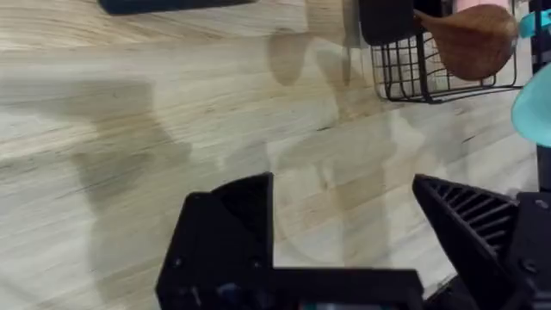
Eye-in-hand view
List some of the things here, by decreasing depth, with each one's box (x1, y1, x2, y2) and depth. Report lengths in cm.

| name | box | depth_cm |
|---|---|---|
| black wire basket | [371, 29, 523, 103] | 56.3 |
| wooden spoon | [415, 4, 518, 81] | 29.1 |

